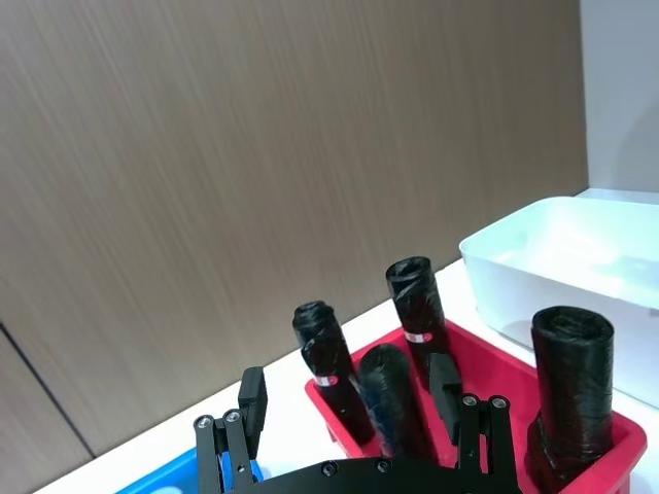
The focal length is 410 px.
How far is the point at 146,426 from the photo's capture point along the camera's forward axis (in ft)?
1.778

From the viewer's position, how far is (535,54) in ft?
2.347

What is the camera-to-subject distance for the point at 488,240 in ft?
1.791

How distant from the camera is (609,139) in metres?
0.781

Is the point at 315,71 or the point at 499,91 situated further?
the point at 499,91

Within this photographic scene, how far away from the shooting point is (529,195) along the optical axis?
2.578 ft

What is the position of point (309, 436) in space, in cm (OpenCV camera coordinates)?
(-2.5, 22.0, 45.7)

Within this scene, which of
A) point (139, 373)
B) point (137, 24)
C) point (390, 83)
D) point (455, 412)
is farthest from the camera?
point (390, 83)

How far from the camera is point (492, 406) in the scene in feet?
0.507

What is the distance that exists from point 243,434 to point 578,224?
0.565 meters

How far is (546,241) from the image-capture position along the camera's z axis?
1.928 ft

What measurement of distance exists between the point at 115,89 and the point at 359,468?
0.476 meters

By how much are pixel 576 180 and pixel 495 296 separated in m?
0.502

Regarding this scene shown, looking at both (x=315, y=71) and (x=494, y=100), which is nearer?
(x=315, y=71)

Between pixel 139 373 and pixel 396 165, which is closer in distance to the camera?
pixel 139 373

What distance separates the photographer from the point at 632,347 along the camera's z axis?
35.7 cm

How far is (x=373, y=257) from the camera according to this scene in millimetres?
654

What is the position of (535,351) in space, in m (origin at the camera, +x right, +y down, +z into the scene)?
(0.140, 0.075, 0.277)

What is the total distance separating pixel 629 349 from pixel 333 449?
0.302 meters

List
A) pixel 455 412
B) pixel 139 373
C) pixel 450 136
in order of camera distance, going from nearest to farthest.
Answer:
pixel 455 412, pixel 139 373, pixel 450 136

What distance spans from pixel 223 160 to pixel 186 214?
0.084m

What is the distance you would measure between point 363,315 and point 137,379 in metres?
0.339

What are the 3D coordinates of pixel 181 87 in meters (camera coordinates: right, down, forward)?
(-0.178, -0.184, 0.482)
